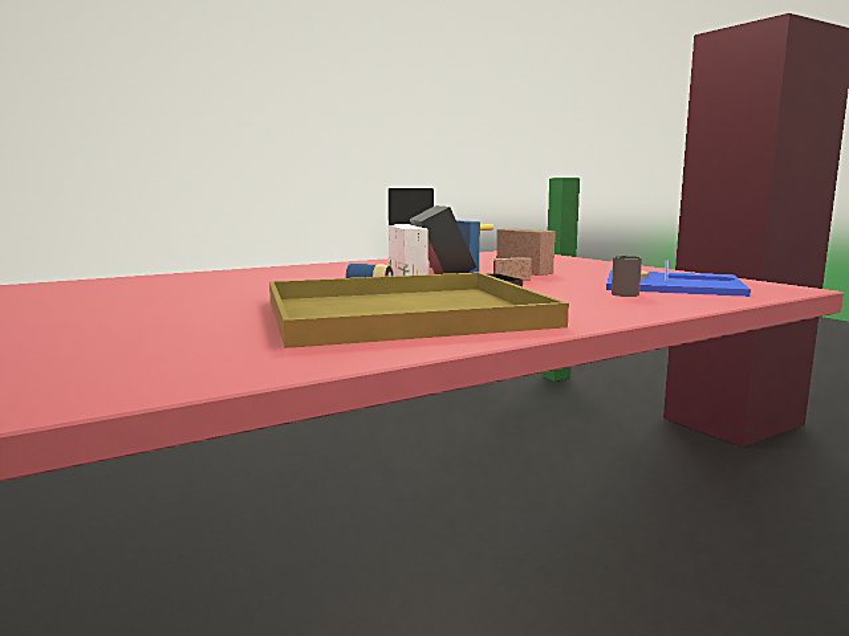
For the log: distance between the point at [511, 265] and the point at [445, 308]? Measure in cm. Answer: 26
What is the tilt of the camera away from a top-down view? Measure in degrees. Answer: 78
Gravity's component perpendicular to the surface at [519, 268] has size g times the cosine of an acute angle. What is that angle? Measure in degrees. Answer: 90
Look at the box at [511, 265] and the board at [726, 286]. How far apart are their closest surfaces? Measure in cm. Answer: 11
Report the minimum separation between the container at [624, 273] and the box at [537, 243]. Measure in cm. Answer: 18
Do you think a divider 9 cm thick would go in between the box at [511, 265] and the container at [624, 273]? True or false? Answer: True
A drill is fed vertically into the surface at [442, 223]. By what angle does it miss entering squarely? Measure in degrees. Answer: 90
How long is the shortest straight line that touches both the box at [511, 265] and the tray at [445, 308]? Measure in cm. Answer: 9
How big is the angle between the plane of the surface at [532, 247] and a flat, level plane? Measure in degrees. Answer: 90
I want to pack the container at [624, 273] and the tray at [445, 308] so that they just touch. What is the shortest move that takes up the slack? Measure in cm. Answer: 16
